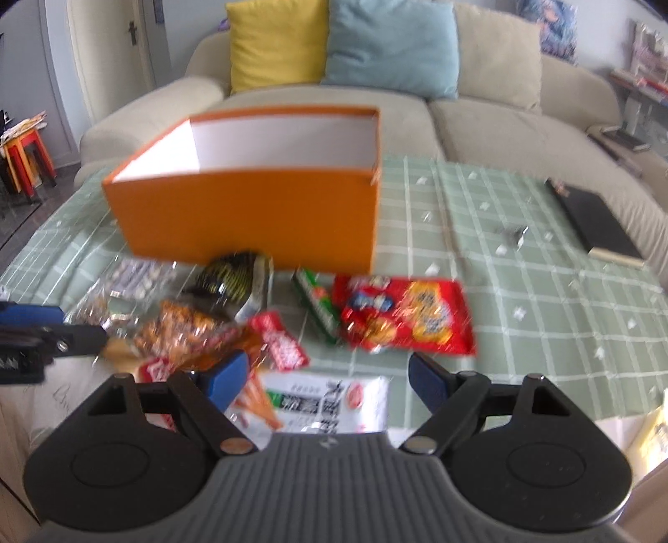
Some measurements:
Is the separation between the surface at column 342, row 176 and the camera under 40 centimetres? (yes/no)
yes
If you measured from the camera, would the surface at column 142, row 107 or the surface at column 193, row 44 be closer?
the surface at column 142, row 107
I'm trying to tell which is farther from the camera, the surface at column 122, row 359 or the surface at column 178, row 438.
the surface at column 122, row 359
